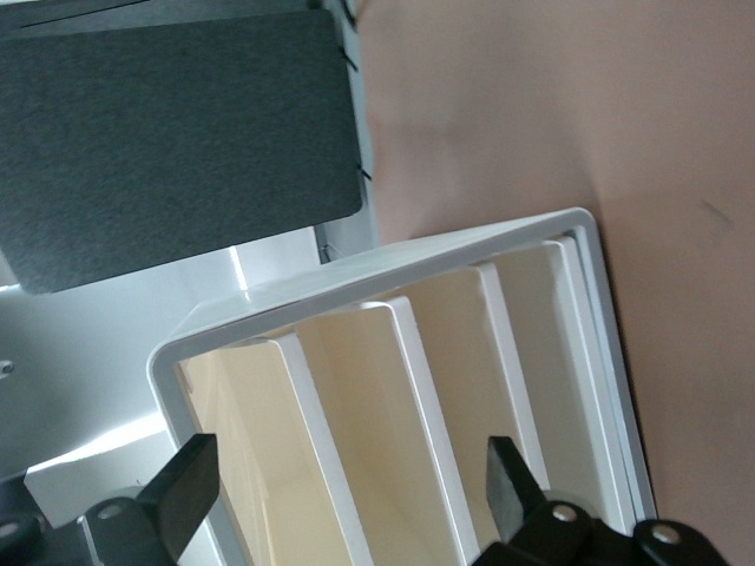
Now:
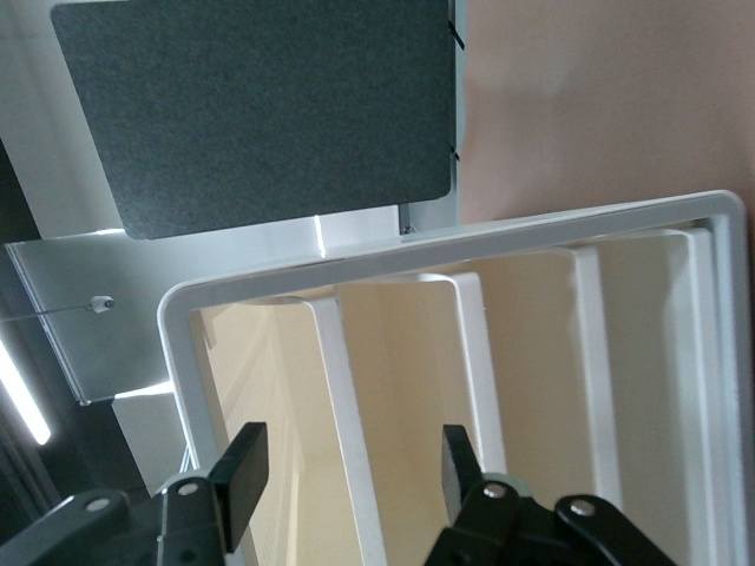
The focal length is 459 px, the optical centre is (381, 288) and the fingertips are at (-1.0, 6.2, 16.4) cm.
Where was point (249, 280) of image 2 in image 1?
[223, 329]
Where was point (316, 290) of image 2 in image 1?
[279, 329]
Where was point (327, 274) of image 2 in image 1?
[287, 314]
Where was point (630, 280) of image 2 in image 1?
[524, 283]
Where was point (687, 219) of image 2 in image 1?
[556, 232]
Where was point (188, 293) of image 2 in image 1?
[172, 348]
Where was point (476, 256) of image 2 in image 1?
[404, 283]
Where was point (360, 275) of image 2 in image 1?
[313, 312]
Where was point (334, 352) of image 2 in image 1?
[301, 378]
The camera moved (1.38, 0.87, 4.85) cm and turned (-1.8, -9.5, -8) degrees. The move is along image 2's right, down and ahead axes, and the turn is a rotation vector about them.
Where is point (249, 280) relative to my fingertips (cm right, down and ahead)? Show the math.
Same point in image 1: (223, 329)
Lens distortion: small
With the camera's turn undone = (223, 329) rotated by (1.8, 9.5, 8) degrees = (301, 297)
Parallax in x = 301 - 249 = 52 px
Pixels from centre = 301 - 381 = -80 px
Depth = (focal length * move right - pixels from centre * move ahead) / parallax = (459 * 1.38 - (-80) * 4.85) / 52 = (633.42 - (-388)) / 52 = 1021.42 / 52 = 19.6 cm
Right of the camera = (x - centre x) * depth / focal length = (249 - 381) * 19.6 / 459 = -5.6 cm
Down from the camera = (y - centre y) * depth / focal length = (280 - 288) * 19.6 / 459 = -0.3 cm
Offset = (right, down, depth) - fingertips = (-5.6, -0.3, 19.6) - (-1.0, 6.2, 16.4) = (-4.6, -6.5, 3.2) cm
Between the fingers? no
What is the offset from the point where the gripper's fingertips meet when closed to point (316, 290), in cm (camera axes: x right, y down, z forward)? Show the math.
Same point in image 1: (279, 329)
Lens distortion: small
With the camera's turn undone = (279, 329) rotated by (1.8, 9.5, 8) degrees = (353, 305)
Parallax in x = 353 - 316 = 37 px
Pixels from centre = 353 - 381 = -28 px
Depth = (focal length * move right - pixels from centre * move ahead) / parallax = (459 * 1.38 - (-28) * 4.85) / 37 = (633.42 - (-135.8)) / 37 = 769.22 / 37 = 20.8 cm
Right of the camera = (x - centre x) * depth / focal length = (316 - 381) * 20.8 / 459 = -2.9 cm
Down from the camera = (y - centre y) * depth / focal length = (290 - 288) * 20.8 / 459 = 0.1 cm
Offset = (right, down, depth) - fingertips = (-2.9, 0.1, 20.8) - (-1.0, 6.2, 16.4) = (-1.9, -6.1, 4.4) cm
Between the fingers? no
